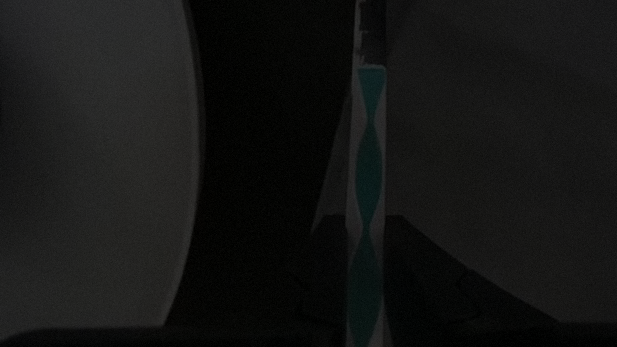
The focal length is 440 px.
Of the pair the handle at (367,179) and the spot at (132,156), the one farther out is the spot at (132,156).
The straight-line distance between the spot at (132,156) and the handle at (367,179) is 7.7 centimeters.
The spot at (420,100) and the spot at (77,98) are 10.6 centimeters apart.
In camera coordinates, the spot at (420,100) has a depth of 11.3 centimeters.
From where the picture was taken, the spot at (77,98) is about 14.0 centimeters away.
